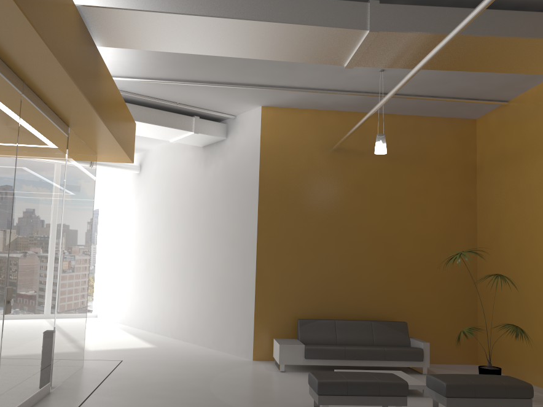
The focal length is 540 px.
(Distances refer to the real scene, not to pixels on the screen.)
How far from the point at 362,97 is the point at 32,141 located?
5.53m

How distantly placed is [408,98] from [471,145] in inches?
79.1

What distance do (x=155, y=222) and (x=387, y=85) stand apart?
687 cm

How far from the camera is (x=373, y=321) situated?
9.27m

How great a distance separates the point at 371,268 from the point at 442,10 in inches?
203

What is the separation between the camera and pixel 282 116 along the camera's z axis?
389 inches

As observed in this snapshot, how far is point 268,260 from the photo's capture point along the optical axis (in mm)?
9556

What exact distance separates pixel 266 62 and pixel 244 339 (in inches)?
188

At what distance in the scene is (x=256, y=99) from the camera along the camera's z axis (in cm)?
951

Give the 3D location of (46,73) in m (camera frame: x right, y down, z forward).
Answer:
(-2.06, -1.19, 4.96)

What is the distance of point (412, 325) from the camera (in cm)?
971

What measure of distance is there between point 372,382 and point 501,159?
17.1ft

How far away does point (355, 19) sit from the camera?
5.56 meters

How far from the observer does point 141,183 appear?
552 inches

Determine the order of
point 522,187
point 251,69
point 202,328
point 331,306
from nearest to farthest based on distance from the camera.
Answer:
point 251,69 → point 522,187 → point 331,306 → point 202,328

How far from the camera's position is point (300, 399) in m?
6.61

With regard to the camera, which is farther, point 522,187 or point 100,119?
point 522,187

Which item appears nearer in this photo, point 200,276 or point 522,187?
point 522,187

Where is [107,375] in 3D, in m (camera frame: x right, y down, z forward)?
(-2.32, 2.45, 7.62)

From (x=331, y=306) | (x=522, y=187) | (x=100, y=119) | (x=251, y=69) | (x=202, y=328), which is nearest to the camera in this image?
(x=100, y=119)

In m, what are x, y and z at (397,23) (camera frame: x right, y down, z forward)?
(1.28, -1.83, 5.61)

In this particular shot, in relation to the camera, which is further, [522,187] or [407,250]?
[407,250]

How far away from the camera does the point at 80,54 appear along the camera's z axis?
17.6 feet
